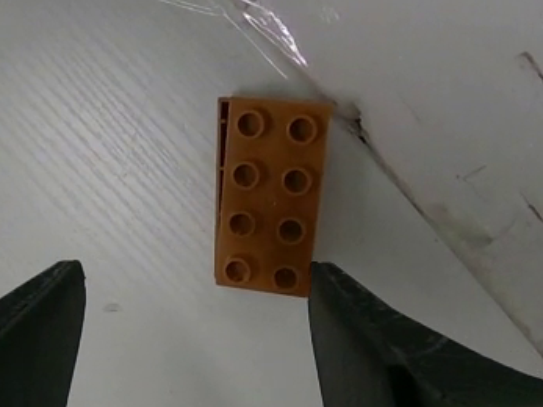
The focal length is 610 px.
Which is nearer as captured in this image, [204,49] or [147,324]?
[204,49]

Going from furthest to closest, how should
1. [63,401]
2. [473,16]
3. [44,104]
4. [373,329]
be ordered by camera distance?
[44,104] > [473,16] > [63,401] > [373,329]

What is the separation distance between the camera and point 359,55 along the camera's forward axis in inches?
7.94

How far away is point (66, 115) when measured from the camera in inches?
8.79

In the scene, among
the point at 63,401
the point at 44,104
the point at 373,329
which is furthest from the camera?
the point at 44,104

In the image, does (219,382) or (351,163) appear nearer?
(351,163)

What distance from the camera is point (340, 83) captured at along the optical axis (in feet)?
0.67

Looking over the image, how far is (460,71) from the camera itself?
19.8cm

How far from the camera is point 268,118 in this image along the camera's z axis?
7.48 inches

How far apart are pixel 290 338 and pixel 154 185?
0.08 m

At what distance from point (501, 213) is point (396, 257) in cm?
3.7

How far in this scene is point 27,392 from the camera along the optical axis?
10.3cm

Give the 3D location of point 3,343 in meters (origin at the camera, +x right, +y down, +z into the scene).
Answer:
(-0.042, 0.022, 0.092)

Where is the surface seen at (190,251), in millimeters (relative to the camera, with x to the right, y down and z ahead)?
(-31, 18, 228)

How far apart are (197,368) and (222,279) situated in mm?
56

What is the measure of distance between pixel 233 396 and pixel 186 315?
0.04 metres

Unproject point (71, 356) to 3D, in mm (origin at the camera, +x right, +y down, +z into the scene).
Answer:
(-45, 34, 132)

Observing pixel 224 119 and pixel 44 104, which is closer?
pixel 224 119

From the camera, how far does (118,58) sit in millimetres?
216

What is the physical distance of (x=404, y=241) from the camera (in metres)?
0.22

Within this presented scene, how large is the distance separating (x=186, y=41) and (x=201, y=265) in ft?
0.27

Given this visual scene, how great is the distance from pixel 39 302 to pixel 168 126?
117 mm

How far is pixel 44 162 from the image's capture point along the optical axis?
0.23 metres
